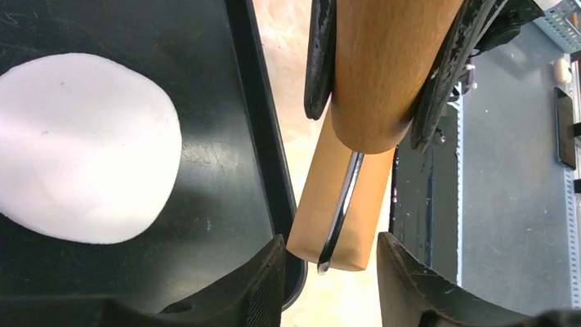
Between the rolling pin and the black tray near [186, 42], the object the gripper's fingertips would have to travel farther to reach is the black tray.
Sliding the black tray near [186, 42] over to the soft white dough would move it in the image in this vertical direction: down.
from the camera's view, the rolling pin is, relative to the soft white dough, on the right.
In terms of distance from the viewer, the rolling pin is, compared with the soft white dough, closer.
